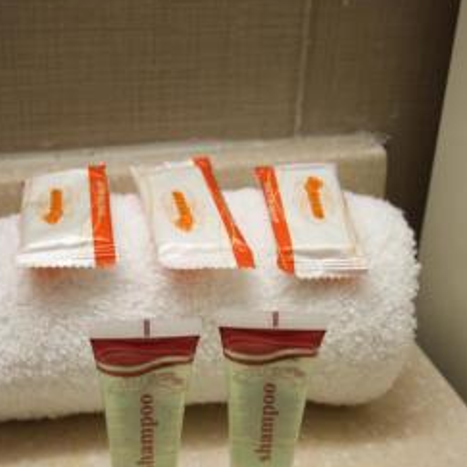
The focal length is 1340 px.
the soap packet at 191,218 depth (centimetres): 62
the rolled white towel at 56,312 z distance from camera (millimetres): 609
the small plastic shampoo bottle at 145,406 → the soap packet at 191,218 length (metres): 0.10
